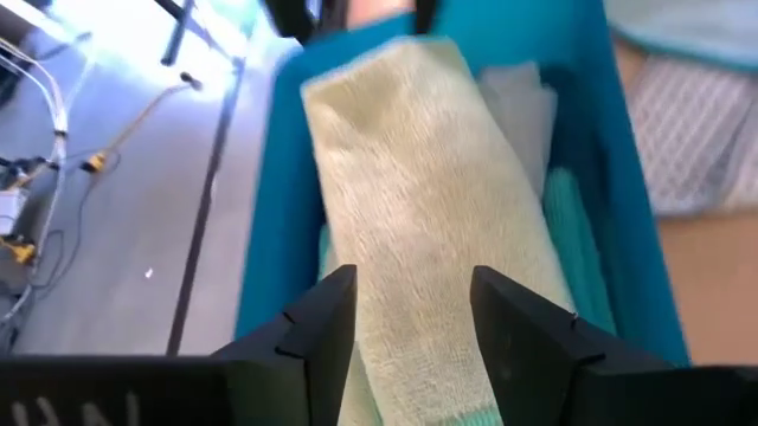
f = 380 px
Which way and how far, on each of its three axes, should the hand travel to reach the folded pale green towel at (426,201)? Roughly is fine.
Answer: 10 mm to the right, 2 mm up, 70 mm forward
With 40 mm more along my pointing direction, would I still be short of the teal towel at (583,253)?
Answer: Yes
What direction, left or right, puts the gripper in line with the teal towel at (583,253)?
Answer: Right
